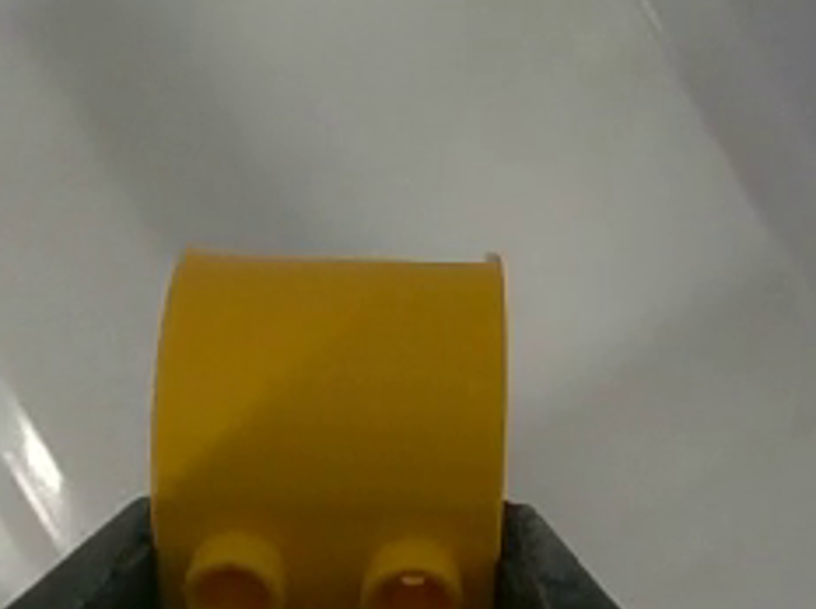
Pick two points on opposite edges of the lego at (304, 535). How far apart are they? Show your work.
Actual span ≈ 3.2 cm
Edge pixels: (157, 532), (500, 540)
Apparent span = √((500 − 157)² + (540 − 532)²) = 343 px
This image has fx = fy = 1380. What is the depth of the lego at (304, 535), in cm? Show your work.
Distance = focal length × actual span ÷ apparent span = 1380 × 3.2 ÷ 343 = 12.9 cm
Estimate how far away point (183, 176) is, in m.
0.26
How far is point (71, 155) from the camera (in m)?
0.26
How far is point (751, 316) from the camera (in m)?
0.25
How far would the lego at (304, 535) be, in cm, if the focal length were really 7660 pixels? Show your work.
Distance = focal length × actual span ÷ apparent span = 7660 × 3.2 ÷ 343 = 71.5 cm
